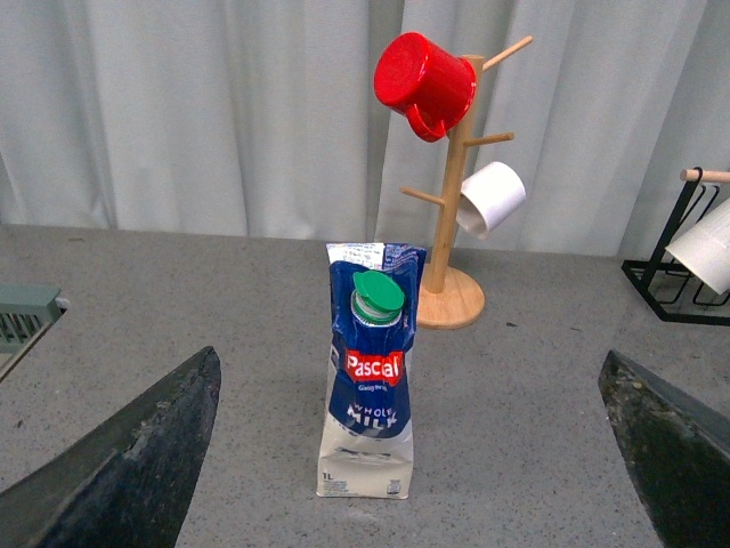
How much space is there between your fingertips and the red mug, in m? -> ~0.340 m
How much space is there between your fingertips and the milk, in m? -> ~0.177 m
